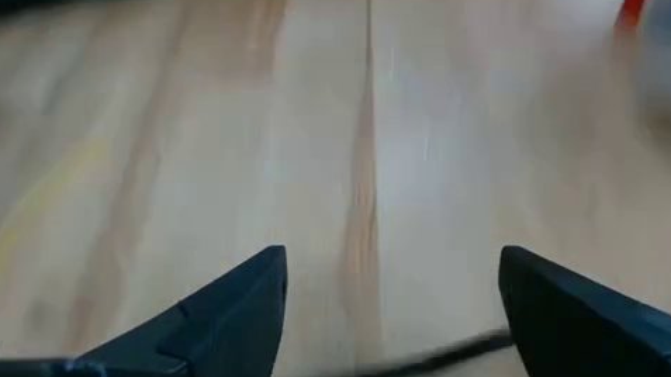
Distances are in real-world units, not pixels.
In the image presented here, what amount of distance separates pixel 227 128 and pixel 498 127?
0.362 ft

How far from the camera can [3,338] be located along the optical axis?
160 mm

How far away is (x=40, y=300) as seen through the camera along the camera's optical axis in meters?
0.17

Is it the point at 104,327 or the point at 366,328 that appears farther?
the point at 104,327

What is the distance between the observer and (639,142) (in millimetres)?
141

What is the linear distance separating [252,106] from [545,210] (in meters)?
0.13

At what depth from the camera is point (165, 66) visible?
0.24m

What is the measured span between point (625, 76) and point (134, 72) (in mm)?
226

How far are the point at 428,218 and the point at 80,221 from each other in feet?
0.45

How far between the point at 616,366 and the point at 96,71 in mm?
270

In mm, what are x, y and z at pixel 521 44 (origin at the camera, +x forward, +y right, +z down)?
(182, 76, -59)

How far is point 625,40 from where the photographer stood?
169mm

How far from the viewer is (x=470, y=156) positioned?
6.11 inches

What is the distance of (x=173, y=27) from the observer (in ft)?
0.85

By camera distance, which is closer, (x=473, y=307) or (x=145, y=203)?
(x=473, y=307)

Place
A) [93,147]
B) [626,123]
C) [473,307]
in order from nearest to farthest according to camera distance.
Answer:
1. [473,307]
2. [626,123]
3. [93,147]

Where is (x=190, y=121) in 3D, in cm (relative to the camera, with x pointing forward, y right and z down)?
(20.5, -6.4, -3.0)

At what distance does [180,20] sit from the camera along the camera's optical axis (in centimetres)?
26.3

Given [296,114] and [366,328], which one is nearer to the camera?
[366,328]

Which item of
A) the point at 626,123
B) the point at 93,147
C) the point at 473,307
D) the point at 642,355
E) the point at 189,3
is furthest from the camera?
the point at 189,3

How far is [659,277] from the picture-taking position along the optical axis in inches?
4.57

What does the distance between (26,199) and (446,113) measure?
0.18 metres

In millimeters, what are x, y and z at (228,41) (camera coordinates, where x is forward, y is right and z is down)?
(237, -55, -76)
